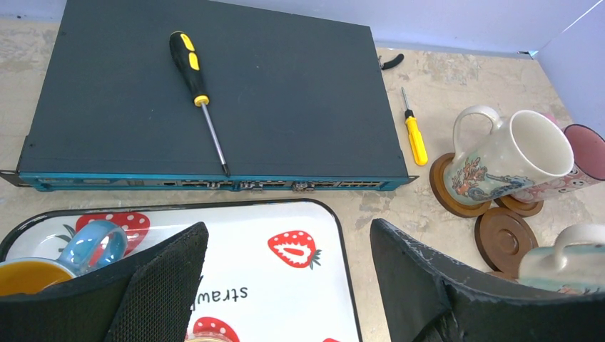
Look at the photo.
Nudge the blue mug a little rightward in the picture: are the small yellow screwdriver seen at (421, 158) and the blue mug then further apart or closer together? Return JSON. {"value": "closer together"}
Seen from the camera, does reaching the small yellow screwdriver seen at (421, 158) from its left put the hand between the blue mug and the small yellow screwdriver seen at (421, 158)? Return JSON. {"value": "yes"}
Suppose a radar at the camera lens pinged once. Would the echo off the black-and-yellow screwdriver seen at (183, 53) arrive before the echo off the blue mug? Return JSON. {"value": "no"}
